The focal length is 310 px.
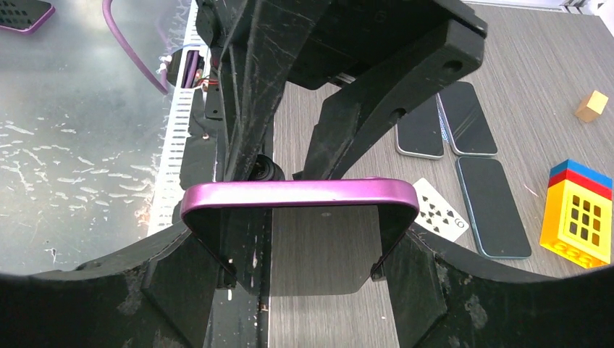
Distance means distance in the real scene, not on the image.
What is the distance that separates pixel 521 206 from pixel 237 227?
46.9 cm

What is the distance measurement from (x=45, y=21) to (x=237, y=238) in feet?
1.97

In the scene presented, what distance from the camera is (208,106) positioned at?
438mm

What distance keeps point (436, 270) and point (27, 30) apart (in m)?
0.64

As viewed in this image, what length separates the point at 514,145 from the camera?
0.48m

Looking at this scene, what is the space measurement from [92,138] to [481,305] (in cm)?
47.1

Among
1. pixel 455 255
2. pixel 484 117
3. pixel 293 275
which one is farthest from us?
pixel 484 117

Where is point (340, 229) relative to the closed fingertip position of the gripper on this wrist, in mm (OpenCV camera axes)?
(13, 1, -49)

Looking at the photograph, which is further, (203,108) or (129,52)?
(203,108)

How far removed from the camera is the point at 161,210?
370 mm

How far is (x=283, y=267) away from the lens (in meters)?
0.13

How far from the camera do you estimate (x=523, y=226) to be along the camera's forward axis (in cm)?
42.4

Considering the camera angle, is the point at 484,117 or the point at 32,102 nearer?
the point at 32,102

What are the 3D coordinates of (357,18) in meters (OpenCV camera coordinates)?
(0.019, -0.062, 0.124)

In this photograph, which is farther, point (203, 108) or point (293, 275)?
point (203, 108)

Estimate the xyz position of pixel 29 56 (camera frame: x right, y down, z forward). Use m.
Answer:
(-0.406, -0.172, 0.451)

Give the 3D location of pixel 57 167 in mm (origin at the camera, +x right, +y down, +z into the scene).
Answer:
(-308, -9, 380)

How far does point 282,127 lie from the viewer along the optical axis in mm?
449

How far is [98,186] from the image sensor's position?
0.38 meters

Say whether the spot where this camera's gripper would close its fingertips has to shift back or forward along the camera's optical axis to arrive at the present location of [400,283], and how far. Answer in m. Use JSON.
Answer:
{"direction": "back", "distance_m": 0.036}

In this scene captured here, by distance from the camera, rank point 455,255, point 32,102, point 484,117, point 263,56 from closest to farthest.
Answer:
point 455,255 → point 263,56 → point 32,102 → point 484,117

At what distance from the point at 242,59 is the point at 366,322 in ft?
1.01

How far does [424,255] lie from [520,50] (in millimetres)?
681

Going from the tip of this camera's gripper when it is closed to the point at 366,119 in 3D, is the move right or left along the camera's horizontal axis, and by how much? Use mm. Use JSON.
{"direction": "right", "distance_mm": 29}

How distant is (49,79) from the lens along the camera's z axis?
0.44 m

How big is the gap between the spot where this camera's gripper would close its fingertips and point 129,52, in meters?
0.27

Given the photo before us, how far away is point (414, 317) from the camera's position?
0.10m
